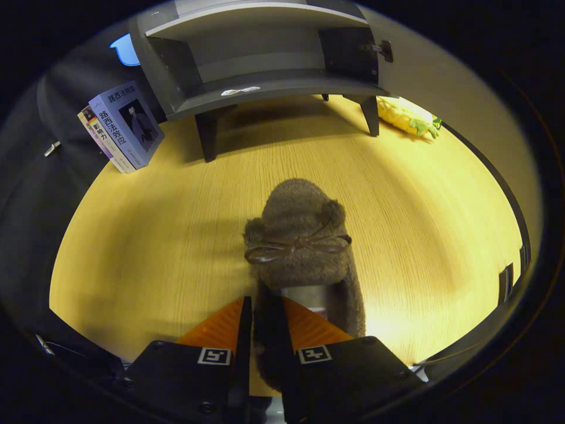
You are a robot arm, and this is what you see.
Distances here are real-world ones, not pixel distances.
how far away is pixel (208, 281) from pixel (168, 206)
15.9 centimetres
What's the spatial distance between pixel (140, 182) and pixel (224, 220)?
24.6 centimetres
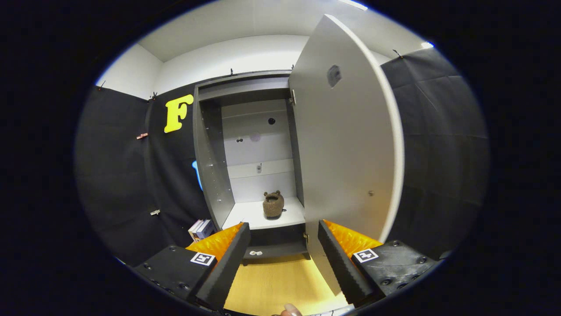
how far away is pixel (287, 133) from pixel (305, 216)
47.9 centimetres
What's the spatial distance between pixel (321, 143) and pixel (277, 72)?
37.8 centimetres
